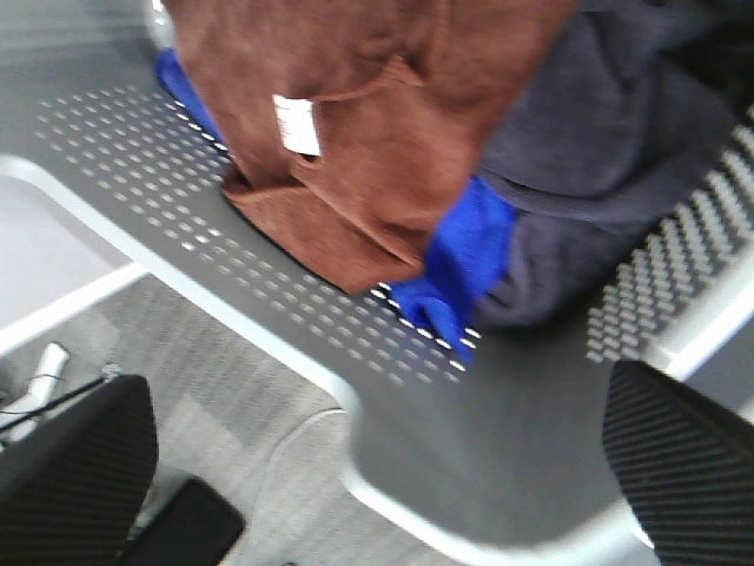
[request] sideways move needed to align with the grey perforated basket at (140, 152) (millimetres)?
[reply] 123 to the left
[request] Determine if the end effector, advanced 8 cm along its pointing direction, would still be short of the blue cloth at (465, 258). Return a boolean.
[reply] True
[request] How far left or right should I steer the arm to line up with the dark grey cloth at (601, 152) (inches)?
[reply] 3.8 to the right
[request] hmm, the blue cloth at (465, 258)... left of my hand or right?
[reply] right
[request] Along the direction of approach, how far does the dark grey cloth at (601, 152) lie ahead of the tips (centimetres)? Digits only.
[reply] 14.1
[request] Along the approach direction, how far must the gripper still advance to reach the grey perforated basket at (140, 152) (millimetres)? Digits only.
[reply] 216
